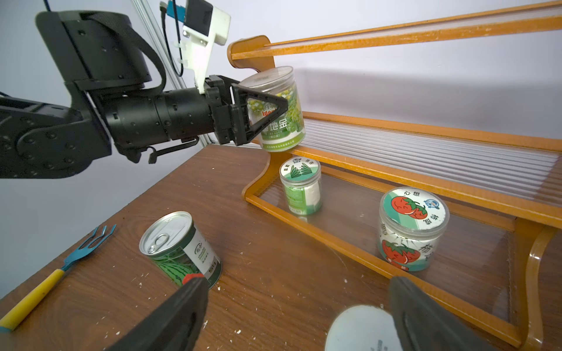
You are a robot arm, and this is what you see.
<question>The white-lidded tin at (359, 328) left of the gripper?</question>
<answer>no</answer>
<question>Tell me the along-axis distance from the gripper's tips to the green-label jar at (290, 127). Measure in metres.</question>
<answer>about 0.242 m</answer>
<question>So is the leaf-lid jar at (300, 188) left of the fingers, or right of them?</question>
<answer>right</answer>
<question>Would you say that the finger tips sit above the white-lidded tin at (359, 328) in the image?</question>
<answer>yes</answer>
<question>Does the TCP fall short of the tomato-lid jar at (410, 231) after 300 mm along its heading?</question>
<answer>no</answer>
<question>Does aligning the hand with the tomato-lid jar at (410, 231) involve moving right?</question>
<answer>yes</answer>
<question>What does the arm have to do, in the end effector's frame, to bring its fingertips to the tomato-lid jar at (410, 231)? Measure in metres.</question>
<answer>0.154 m right, 0.083 m down, 0.135 m forward</answer>
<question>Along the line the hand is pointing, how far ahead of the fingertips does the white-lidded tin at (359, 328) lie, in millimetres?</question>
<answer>about 45 mm</answer>
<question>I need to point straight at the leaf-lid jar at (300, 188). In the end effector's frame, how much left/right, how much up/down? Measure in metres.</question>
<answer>0.020 m right, 0.097 m down</answer>
